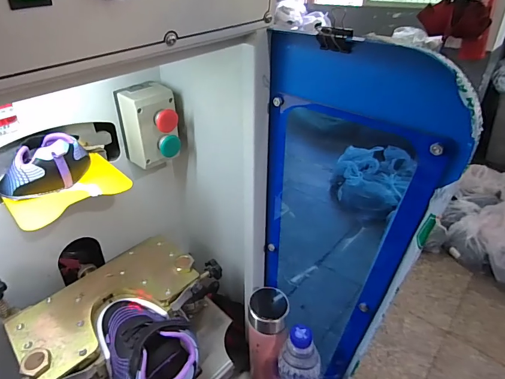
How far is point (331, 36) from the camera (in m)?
0.333
